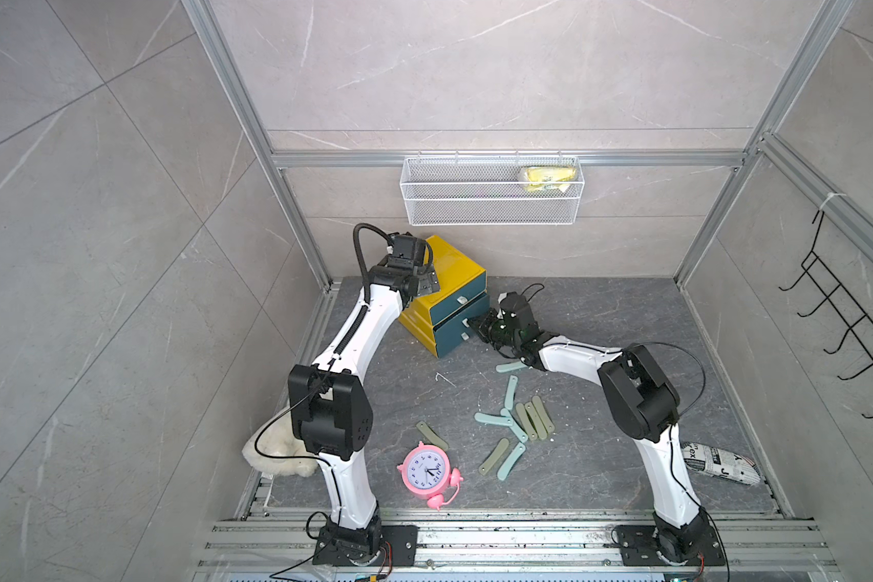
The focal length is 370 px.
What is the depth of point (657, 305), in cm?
117.2
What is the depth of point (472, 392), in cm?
97.6
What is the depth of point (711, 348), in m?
1.12
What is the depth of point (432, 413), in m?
0.94
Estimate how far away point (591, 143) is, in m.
0.92
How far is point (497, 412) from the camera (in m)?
0.93
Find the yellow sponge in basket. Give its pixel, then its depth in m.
(538, 178), 0.865 m
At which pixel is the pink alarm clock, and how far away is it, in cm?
(427, 470), 82.2 cm
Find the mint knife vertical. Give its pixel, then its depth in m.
(510, 395), 0.963 m
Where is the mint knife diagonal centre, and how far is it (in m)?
(518, 433), 0.897 m
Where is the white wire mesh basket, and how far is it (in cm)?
(518, 190), 91.2 cm
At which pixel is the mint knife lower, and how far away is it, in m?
(504, 471), 0.844 m
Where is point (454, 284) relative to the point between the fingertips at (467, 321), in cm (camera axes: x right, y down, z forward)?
-2.8, -9.2, -7.2
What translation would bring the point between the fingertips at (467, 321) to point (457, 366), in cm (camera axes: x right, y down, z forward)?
-2.9, 12.3, 4.1
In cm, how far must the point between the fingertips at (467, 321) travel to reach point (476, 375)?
15.0
